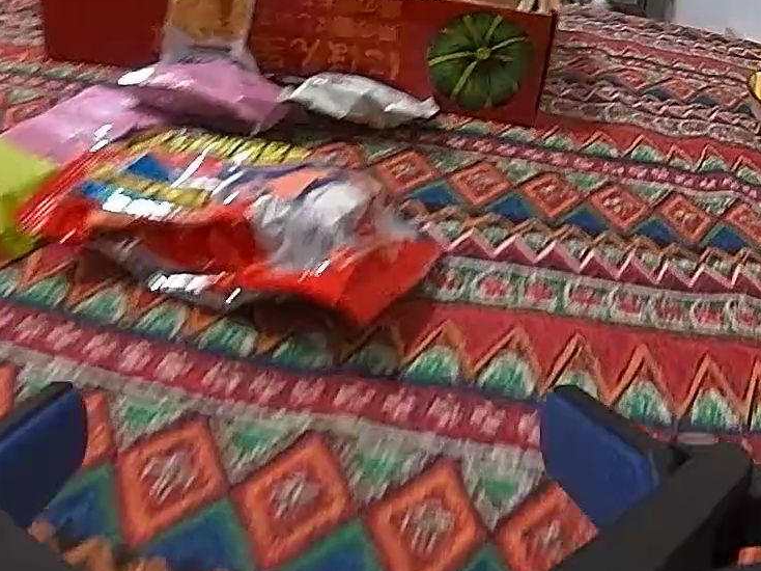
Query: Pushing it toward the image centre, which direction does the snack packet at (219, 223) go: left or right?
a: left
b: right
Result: b
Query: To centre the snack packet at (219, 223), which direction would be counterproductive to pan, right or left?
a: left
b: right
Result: b
